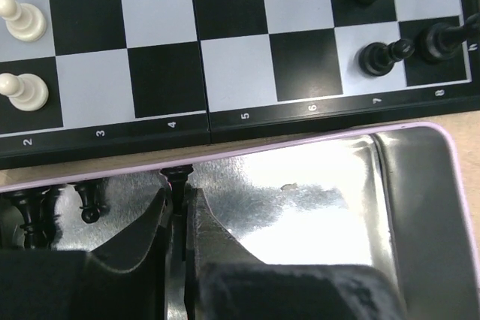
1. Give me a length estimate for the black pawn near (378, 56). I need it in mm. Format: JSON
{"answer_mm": 21}
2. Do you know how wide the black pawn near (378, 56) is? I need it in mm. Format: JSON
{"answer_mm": 13}
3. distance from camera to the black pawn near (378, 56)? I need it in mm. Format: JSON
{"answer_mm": 146}
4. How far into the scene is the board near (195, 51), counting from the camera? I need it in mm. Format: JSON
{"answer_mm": 145}
